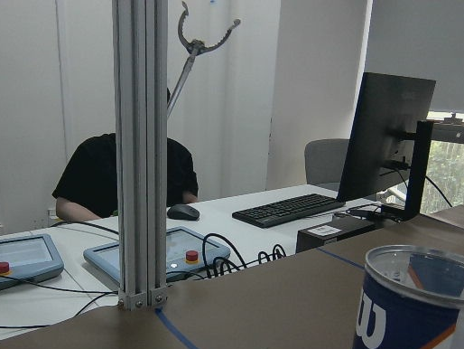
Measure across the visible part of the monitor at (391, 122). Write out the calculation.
Real size ~ 30.6 cm
Opposite edges: (380, 189), (400, 76)
Apparent size = sqrt((400 - 380)**2 + (189 - 76)**2) = 115 px
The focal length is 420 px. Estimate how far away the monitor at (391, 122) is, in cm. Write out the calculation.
Distance = focal length * real size / apparent size = 420 * 30.6 / 115 = 111.8 cm
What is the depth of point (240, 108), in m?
2.532
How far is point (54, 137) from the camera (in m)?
2.384
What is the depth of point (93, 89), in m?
2.433
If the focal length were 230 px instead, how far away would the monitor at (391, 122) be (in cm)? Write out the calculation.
Distance = focal length * real size / apparent size = 230 * 30.6 / 115 = 61.2 cm
